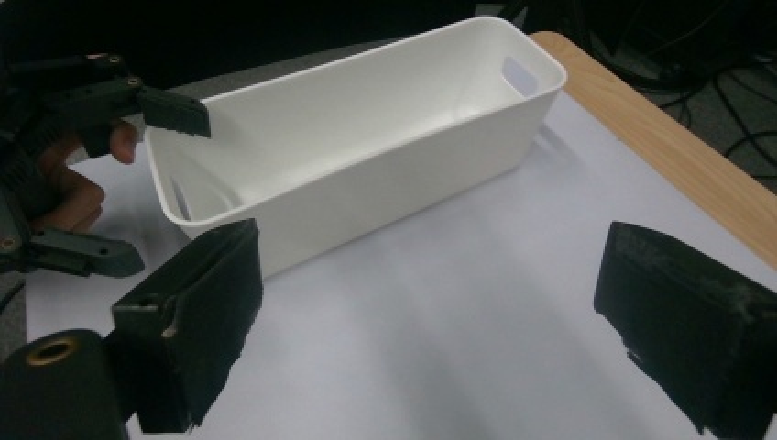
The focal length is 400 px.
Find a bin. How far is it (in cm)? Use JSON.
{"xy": [365, 156], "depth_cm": 23.4}
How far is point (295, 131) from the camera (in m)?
0.312
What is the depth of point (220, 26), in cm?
106.2
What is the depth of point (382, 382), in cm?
25.7
